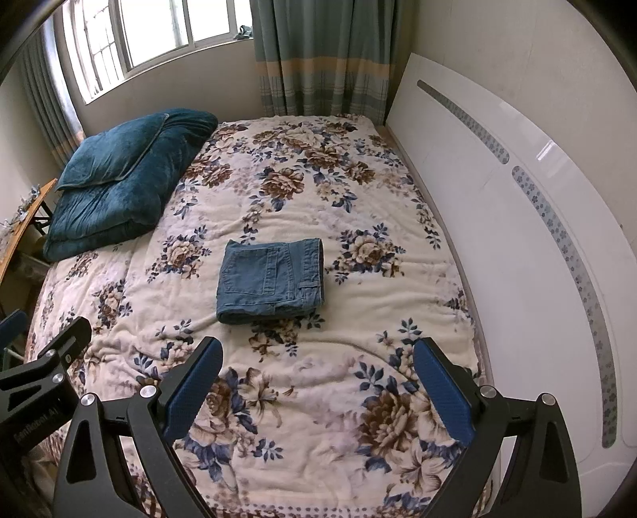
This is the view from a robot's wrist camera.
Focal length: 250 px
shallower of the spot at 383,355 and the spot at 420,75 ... the spot at 383,355
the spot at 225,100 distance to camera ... 120 cm
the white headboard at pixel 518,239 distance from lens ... 47 cm
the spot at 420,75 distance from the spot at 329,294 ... 112 cm
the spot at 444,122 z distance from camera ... 73 cm
